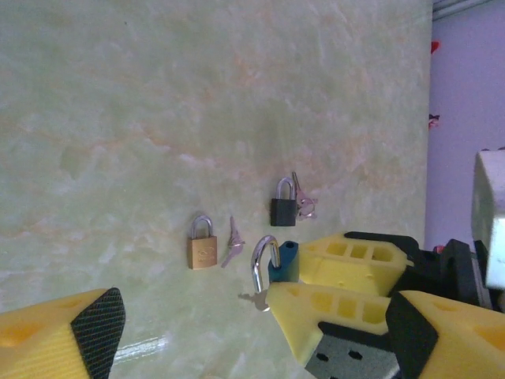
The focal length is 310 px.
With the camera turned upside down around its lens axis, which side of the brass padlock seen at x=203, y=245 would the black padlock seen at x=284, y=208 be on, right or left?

left

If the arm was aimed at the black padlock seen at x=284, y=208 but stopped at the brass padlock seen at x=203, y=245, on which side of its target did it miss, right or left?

left

